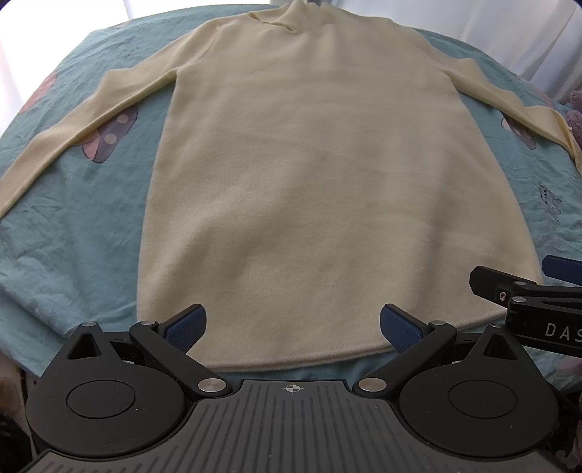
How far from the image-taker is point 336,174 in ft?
0.754

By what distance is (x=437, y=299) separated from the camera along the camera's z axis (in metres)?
0.191

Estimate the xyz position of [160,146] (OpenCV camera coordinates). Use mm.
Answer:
(-131, -93, 237)

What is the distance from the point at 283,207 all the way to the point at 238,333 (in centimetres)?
10.2

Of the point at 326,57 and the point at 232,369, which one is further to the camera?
the point at 326,57

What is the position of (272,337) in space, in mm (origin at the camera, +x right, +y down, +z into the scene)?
(-13, 67, 177)

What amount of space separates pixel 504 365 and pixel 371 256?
0.150m

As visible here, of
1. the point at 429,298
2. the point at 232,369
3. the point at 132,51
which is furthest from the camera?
the point at 132,51

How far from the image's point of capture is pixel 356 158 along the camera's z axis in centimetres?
23.8

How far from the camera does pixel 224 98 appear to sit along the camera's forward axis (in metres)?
0.267

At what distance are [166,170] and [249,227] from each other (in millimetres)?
103

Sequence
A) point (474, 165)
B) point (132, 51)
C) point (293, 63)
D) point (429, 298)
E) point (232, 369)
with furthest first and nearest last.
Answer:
point (132, 51)
point (293, 63)
point (474, 165)
point (429, 298)
point (232, 369)

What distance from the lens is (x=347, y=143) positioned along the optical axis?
245mm

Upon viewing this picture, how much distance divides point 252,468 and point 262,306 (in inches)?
5.95

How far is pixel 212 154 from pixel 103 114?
18.1 cm

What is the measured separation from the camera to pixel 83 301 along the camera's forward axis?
0.178 m

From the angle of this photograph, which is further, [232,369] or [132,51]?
[132,51]

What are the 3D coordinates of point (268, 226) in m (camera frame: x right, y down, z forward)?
(-0.017, -0.010, 0.208)

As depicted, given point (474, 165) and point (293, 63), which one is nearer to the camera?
point (474, 165)

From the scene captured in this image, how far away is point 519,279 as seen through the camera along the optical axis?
109mm

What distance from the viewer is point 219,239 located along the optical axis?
200 millimetres

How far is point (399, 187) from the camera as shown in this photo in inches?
8.92

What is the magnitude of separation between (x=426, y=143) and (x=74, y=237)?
0.371m
